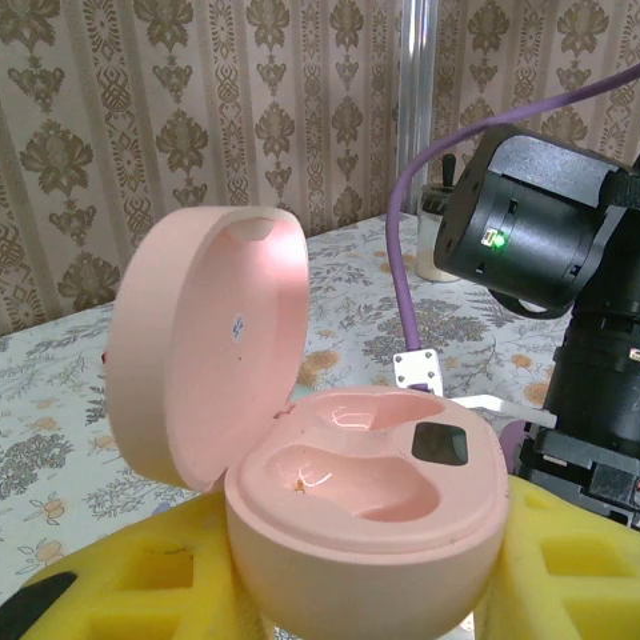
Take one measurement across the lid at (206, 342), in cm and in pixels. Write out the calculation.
True span: about 3.5 cm
Edges: (185, 484), (226, 209)
Span in pixels = sqrt((226 - 185)^2 + (484 - 209)^2) = 278 px
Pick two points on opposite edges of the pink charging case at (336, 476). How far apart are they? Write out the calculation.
True span: about 5.9 cm
Edges: (133, 260), (466, 615)
Span in pixels = sqrt((466 - 133)^2 + (615 - 260)^2) = 487 px
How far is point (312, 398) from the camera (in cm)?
9.8
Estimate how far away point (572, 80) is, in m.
0.71
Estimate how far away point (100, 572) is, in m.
0.06
